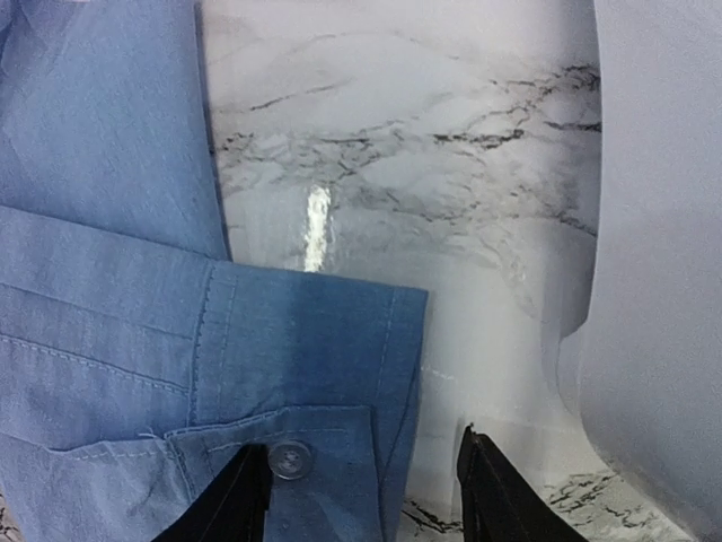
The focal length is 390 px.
- Range to point (514, 272), in meters? Round it.
= 0.11
- Depth of point (449, 172) from the viewer, in meters? Round it.
= 0.11
- Please report the distance between the lens and point (41, 220). Answer in meters. Round it.
= 0.09
- camera to point (341, 522) distance pls
Answer in meters. Round it.
= 0.09
- What depth would a depth sensor at the camera report for point (166, 525), in meters? Round it.
= 0.09
- Which has the larger depth value, point (669, 410) or point (392, 241)?
= point (392, 241)
- Please give distance of point (449, 172) from point (166, 525). Answer in meters. Round it.
= 0.14
- Give the 3D distance separating point (392, 241) and point (514, 272). Answer in meters. Round it.
= 0.04
